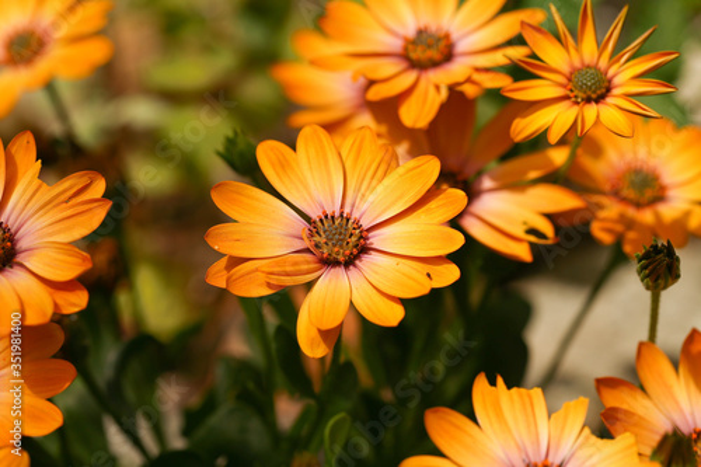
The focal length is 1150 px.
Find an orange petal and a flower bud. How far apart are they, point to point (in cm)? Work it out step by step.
Orange petal: at (253, 240), depth ≈ 26.8 cm
Flower bud: at (658, 265), depth ≈ 26.5 cm
Offset in the image plane ≈ 9.4 cm
Depth offset = 26.8 − 26.5 = 0.3 cm
Straight-line distance = √(offset in the image plane² + depth offset²) = √(9.4² + 0.3²) = 9.4 cm
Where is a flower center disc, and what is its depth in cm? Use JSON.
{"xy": [335, 237], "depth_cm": 27.6}
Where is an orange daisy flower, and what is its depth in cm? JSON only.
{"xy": [337, 230], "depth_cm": 27.9}
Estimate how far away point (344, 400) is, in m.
0.30
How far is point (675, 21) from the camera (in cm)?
34.3
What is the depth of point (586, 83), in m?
0.28
